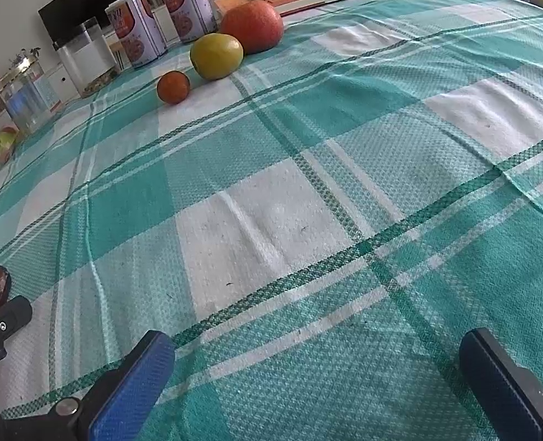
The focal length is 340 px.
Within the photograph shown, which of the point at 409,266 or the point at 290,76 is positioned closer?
the point at 409,266

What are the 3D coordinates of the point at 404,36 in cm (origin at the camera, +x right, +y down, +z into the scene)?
(12.3, -18.2, 27.6)

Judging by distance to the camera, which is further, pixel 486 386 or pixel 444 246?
pixel 444 246

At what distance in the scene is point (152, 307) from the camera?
151 mm

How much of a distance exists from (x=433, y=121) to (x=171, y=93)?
22.9 centimetres

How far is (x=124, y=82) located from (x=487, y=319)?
507 mm

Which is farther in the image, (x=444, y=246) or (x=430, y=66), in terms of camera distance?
(x=430, y=66)

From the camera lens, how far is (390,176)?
162 millimetres

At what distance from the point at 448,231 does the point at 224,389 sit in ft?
0.367

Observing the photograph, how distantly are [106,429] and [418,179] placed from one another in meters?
0.163

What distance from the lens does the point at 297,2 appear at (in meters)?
0.410

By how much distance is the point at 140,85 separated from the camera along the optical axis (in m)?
0.393

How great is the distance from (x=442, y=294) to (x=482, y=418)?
5.0cm

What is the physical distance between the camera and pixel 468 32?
0.261 m

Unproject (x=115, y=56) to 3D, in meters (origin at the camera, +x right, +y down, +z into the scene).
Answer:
(-0.267, -0.272, 0.475)

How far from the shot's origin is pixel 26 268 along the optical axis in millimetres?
214

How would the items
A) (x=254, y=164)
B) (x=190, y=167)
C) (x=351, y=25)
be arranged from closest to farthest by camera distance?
(x=254, y=164) → (x=190, y=167) → (x=351, y=25)

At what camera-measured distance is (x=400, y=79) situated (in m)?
0.224

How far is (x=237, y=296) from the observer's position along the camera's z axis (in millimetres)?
142

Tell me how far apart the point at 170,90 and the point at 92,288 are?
198 millimetres

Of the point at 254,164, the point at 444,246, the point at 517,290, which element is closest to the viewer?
the point at 517,290

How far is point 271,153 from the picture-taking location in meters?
0.202

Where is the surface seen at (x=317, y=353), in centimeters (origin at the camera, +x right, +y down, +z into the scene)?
(1.6, 4.8, 11.5)
